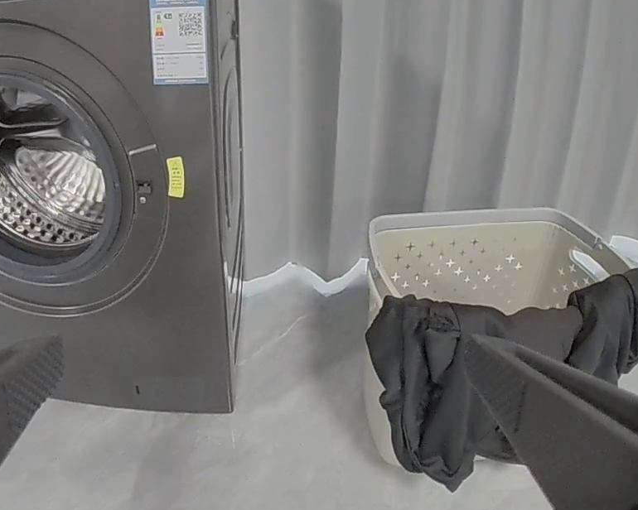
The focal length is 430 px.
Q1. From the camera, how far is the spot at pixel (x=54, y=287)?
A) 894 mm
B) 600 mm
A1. B) 600 mm

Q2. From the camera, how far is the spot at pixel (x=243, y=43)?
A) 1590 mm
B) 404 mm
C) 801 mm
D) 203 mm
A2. C) 801 mm

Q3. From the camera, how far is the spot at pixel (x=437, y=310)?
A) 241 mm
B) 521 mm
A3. B) 521 mm

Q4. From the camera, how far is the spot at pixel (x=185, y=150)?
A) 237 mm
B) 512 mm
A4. B) 512 mm

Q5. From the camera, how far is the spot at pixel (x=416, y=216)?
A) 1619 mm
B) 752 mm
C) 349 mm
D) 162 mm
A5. B) 752 mm

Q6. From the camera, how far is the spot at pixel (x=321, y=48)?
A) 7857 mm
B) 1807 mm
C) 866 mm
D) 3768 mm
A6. C) 866 mm

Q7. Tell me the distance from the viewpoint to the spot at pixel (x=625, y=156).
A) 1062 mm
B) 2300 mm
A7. A) 1062 mm

